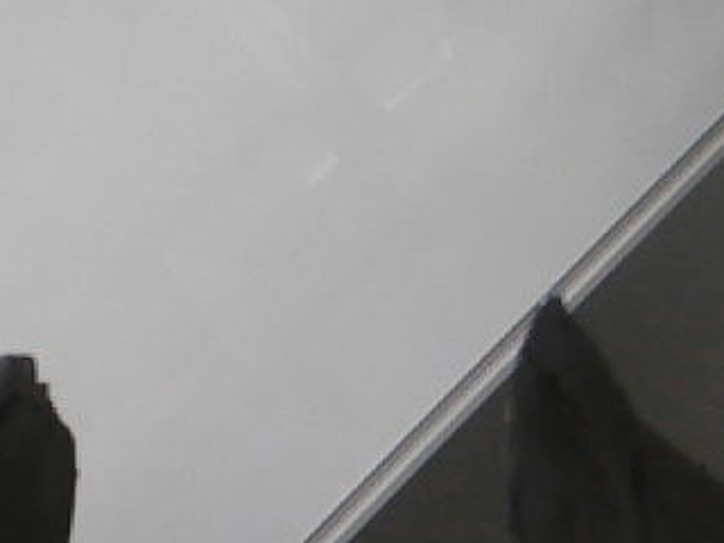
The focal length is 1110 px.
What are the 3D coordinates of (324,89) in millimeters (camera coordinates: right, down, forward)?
(-13, -63, 381)

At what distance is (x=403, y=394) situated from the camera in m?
0.462

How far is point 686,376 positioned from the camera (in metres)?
1.123

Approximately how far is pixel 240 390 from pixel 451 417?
10.3 cm

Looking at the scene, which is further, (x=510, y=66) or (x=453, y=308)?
(x=453, y=308)

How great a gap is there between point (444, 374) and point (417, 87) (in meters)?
0.130

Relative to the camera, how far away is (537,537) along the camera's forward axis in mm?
109

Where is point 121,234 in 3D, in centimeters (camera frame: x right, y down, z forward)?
(-8.0, -1.2, 36.4)

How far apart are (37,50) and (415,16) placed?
134 millimetres

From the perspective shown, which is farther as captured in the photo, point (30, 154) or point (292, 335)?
point (292, 335)

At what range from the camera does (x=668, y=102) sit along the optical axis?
1.550 feet

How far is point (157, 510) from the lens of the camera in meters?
0.418

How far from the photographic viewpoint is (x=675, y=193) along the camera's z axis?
490 mm

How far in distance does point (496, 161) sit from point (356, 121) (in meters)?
0.069

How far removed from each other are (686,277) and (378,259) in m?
0.791

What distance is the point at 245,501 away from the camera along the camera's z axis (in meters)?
0.439

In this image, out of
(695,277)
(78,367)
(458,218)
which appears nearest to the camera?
(78,367)

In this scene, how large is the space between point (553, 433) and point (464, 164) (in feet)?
1.082

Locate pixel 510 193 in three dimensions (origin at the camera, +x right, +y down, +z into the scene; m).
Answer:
(0.059, -0.031, 0.447)

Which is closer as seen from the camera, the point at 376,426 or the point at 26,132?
the point at 26,132

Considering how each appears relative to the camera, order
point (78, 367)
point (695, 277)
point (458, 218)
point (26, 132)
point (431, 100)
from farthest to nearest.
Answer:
point (695, 277)
point (458, 218)
point (431, 100)
point (78, 367)
point (26, 132)

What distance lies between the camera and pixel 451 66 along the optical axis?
405 mm

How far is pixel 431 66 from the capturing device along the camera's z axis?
40.1 cm
